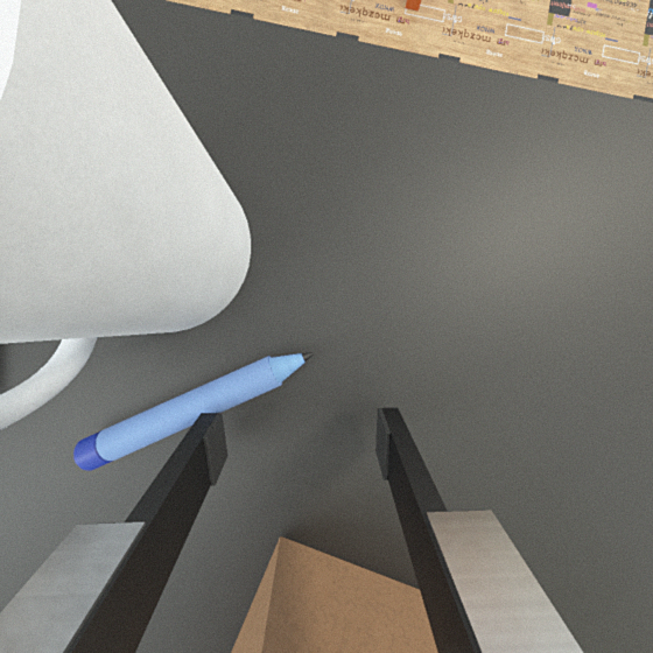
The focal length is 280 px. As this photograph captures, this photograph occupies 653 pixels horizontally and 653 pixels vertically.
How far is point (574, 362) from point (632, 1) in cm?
179.4

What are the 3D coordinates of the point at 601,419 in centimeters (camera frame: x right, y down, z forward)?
(14.1, 4.8, 14.4)

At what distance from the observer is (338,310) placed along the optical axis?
137 millimetres

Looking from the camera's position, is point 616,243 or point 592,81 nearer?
point 616,243

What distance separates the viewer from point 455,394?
140 millimetres

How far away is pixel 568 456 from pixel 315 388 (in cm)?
13.5

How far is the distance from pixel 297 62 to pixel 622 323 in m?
0.208

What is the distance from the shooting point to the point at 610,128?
14.2cm

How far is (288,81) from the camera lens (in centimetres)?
13.4

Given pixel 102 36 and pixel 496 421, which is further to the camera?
pixel 496 421

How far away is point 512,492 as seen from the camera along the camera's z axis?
142mm

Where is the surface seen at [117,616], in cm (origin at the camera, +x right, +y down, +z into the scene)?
(-4.5, 6.2, 6.0)

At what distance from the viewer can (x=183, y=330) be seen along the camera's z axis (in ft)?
0.440

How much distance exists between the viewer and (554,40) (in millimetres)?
1010

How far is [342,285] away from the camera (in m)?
0.137

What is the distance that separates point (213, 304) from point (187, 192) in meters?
0.058

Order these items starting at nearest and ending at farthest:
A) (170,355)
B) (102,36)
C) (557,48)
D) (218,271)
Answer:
(102,36), (218,271), (170,355), (557,48)
